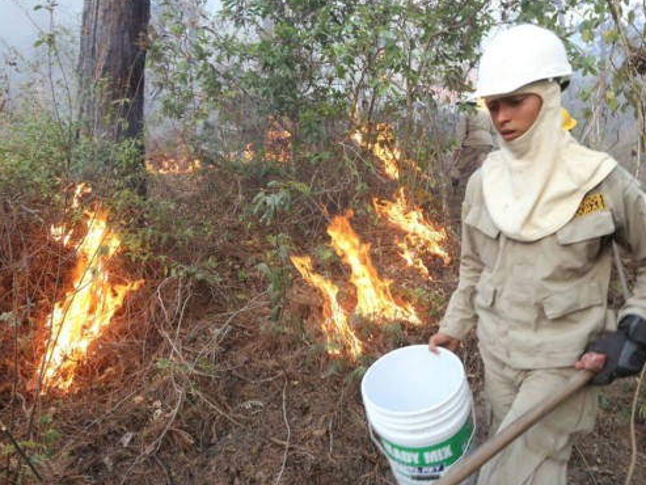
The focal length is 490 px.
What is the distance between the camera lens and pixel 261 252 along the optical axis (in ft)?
18.3

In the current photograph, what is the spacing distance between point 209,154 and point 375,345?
3.90 metres

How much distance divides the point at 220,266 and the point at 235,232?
694mm

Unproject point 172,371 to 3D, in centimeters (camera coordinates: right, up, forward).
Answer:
(-112, -96, 366)

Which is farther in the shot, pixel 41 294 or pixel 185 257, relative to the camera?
pixel 185 257

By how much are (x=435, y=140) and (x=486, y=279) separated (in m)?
4.15

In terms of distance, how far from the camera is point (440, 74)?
579cm

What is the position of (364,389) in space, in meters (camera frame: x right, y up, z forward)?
(0.18, -0.63, 2.07)

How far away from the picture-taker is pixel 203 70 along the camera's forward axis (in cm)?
635

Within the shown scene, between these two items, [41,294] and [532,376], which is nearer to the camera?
[532,376]

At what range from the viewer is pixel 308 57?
6.31 metres

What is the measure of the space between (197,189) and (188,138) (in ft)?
2.41

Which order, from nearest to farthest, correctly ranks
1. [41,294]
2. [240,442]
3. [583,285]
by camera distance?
[583,285] → [240,442] → [41,294]

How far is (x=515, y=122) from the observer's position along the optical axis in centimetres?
190

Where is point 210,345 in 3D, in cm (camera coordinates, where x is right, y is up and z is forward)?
(-93, -85, 406)

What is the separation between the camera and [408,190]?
602cm

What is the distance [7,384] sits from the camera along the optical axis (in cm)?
361

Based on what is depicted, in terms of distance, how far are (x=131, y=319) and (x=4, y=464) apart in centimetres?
157

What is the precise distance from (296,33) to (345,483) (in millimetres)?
5023

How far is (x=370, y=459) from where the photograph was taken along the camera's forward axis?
3120mm

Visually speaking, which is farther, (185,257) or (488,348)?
(185,257)

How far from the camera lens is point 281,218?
602 cm

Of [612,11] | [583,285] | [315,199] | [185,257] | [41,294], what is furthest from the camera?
[315,199]
